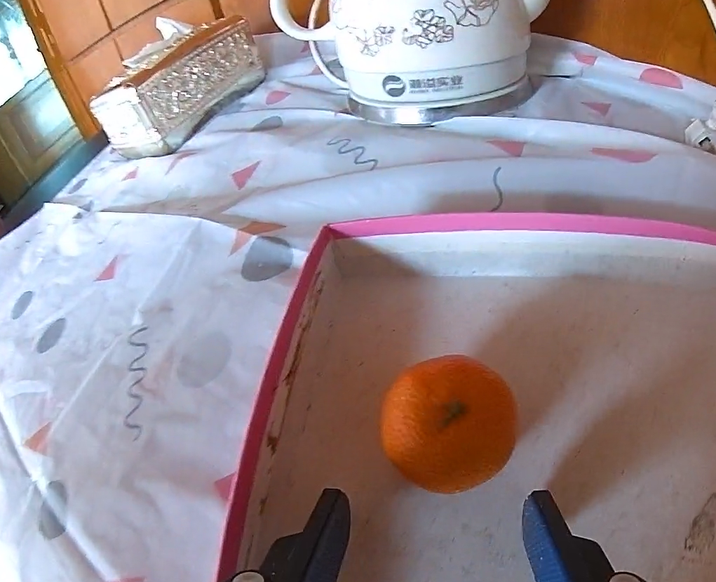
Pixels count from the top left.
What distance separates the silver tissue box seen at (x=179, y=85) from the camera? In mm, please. ~375 millimeters
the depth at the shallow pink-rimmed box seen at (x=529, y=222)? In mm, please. ~158 millimeters
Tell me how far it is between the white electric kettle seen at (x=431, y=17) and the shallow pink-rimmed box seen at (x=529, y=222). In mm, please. ~169 millimeters
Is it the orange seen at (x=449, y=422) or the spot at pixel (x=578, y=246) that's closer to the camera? the orange seen at (x=449, y=422)
